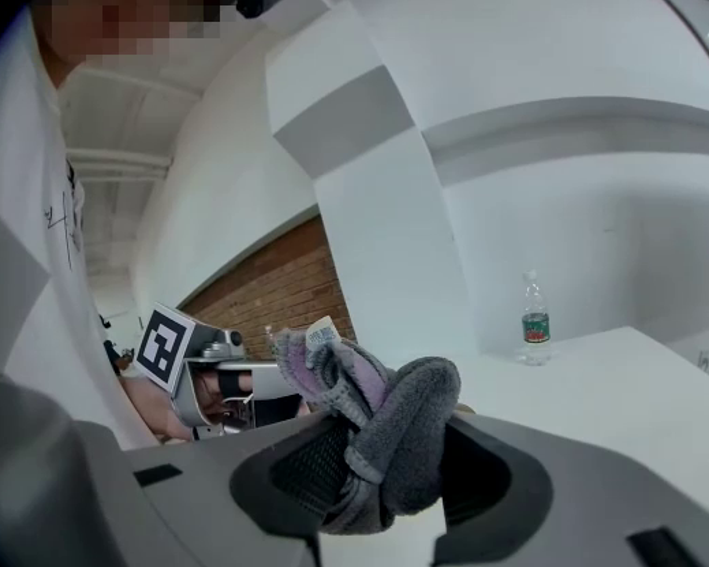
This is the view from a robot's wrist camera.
depth to the cloth at x=391, y=429 ... 7.1 cm
nearest pick (the point at x=536, y=391, the point at x=440, y=327) ... the point at x=536, y=391
camera depth of the point at x=336, y=284 ... 97.9 cm
